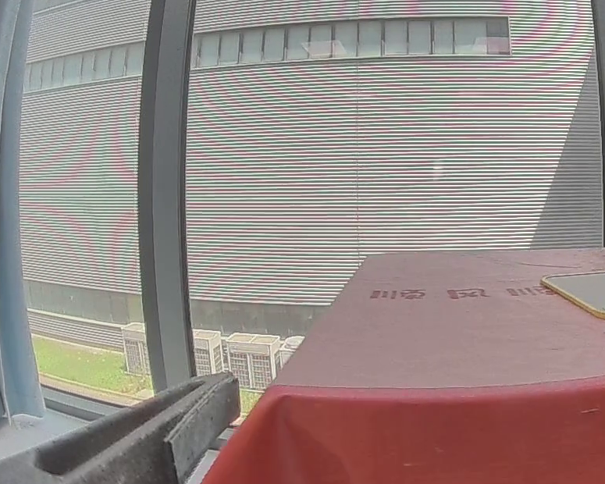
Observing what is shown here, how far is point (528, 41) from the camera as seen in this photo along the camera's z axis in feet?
3.31

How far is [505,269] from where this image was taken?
1.912ft

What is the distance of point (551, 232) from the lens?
1.07 m

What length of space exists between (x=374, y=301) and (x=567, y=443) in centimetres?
27.5

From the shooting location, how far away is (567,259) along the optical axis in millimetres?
613

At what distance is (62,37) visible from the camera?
148.5 cm

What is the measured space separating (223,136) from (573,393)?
129.0cm

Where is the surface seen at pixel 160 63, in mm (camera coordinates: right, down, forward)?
(-478, -550, 1249)

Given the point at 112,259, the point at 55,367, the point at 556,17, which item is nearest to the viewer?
the point at 556,17

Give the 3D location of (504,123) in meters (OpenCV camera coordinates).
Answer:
(0.587, -0.346, 1.070)

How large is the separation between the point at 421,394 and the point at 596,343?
0.520 ft

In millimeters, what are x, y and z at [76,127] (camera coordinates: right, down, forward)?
(-880, -404, 1494)

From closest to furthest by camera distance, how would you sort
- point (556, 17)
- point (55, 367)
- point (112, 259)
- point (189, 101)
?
point (556, 17), point (189, 101), point (112, 259), point (55, 367)

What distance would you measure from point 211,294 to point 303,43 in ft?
2.90

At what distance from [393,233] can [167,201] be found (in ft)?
2.41

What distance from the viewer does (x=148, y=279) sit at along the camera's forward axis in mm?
1331

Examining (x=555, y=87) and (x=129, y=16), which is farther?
(x=129, y=16)

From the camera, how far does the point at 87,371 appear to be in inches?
64.42

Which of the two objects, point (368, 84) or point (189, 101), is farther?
point (189, 101)

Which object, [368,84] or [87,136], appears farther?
[87,136]

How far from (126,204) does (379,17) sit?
1064mm

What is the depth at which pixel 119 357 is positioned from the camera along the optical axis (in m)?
1.56

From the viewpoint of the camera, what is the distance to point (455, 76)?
1.09 meters
